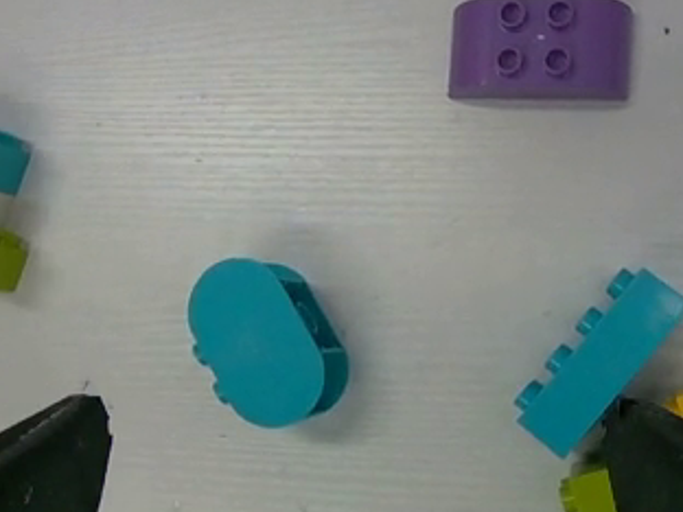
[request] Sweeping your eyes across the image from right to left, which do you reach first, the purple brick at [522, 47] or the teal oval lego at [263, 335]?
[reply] the purple brick
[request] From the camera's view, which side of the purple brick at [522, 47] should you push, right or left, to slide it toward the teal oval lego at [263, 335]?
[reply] right
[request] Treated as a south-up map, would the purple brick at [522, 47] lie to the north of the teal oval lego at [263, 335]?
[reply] no
